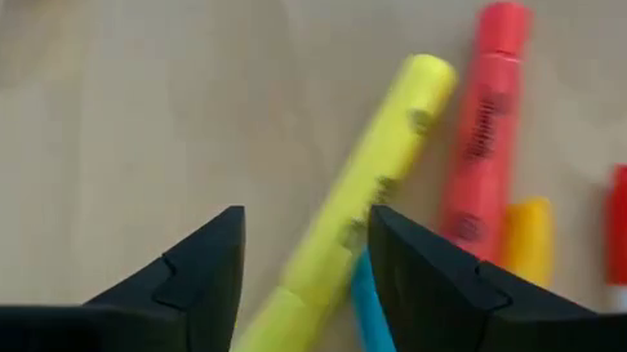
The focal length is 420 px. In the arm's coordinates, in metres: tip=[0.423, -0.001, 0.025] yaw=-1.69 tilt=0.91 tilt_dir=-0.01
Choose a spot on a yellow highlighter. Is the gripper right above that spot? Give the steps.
Yellow highlighter: pixel (373, 194)
Going straight down, the gripper lands at: (315, 245)
Error right in the image ~ 0.019 m
Error up in the image ~ 0.015 m
Image right, in the arm's axes = (cos(yaw), sin(yaw)) = (cos(-1.69), sin(-1.69)) = (-0.119, -0.993)
Image up, in the arm's axes = (-sin(yaw), cos(yaw)) = (0.993, -0.119)
Move = error right * image right + error up * image up = 0.019 * (-0.119, -0.993) + 0.015 * (0.993, -0.119) = (0.013, -0.021) m
New position = tip + move = (0.423, -0.001) + (0.013, -0.021) = (0.436, -0.022) m
Length of the move = sqrt(0.013**2 + (-0.021)**2) = 0.025 m
Lined up (within 0.02 m)? 0.025 >= 0.02, so no
